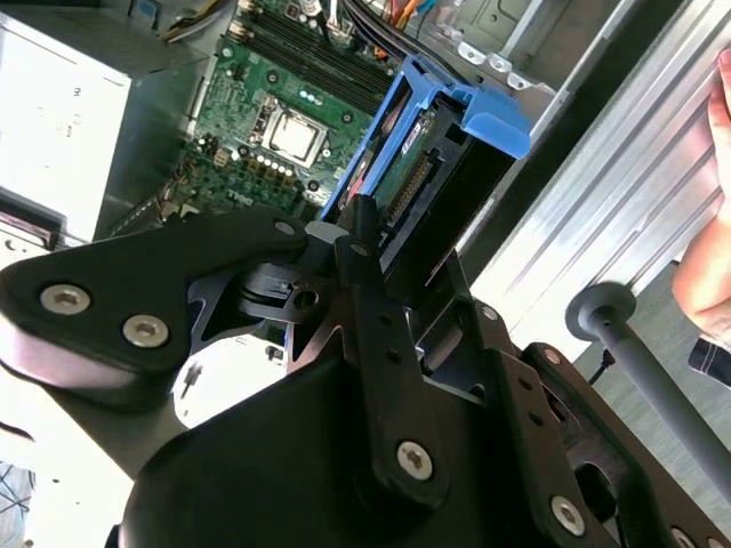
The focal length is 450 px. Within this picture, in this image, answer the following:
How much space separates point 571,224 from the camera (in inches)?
19.14

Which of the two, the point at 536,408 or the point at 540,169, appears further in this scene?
the point at 540,169

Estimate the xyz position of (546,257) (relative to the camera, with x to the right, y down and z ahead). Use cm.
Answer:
(20.5, -1.6, 50.7)

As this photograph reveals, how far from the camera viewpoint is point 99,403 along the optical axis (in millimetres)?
65

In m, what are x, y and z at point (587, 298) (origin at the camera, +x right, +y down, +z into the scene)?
(0.261, 0.032, 0.525)

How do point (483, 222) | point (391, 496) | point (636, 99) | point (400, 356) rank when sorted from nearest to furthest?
point (391, 496) → point (400, 356) → point (483, 222) → point (636, 99)

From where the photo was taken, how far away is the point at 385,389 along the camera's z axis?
0.242ft

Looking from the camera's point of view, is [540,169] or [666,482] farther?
[540,169]

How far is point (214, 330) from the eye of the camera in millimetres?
100

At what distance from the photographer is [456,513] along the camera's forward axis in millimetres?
67

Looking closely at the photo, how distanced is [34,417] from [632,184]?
0.525 metres

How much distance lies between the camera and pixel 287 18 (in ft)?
1.242

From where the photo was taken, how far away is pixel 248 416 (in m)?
0.066

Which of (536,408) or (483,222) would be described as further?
(483,222)

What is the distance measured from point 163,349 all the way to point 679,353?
1.944m

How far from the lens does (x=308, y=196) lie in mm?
458

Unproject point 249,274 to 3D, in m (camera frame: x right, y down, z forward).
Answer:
(-0.025, 0.001, 0.101)

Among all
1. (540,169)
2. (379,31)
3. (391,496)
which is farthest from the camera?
(379,31)

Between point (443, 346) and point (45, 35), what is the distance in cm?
29.8

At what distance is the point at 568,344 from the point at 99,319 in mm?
586

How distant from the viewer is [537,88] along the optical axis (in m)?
0.275

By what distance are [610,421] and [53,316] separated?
108 millimetres

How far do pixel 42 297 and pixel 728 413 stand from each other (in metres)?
2.265
